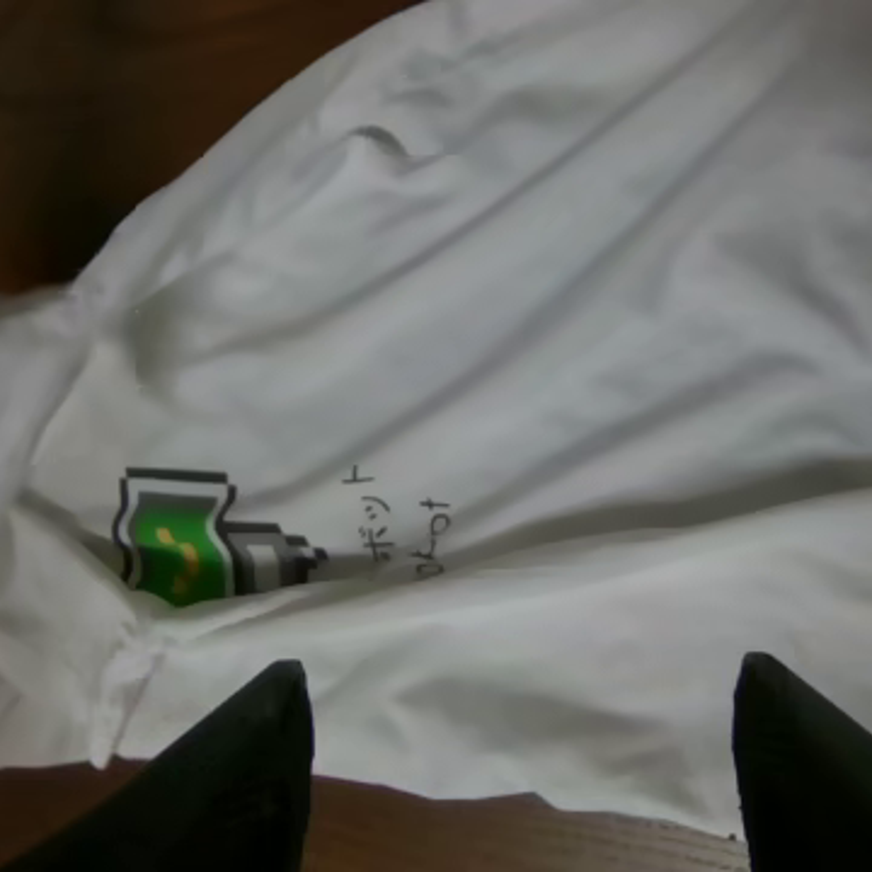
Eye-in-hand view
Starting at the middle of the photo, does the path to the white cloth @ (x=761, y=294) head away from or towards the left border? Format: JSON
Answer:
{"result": "away from"}
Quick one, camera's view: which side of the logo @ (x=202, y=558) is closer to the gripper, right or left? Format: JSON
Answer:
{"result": "right"}
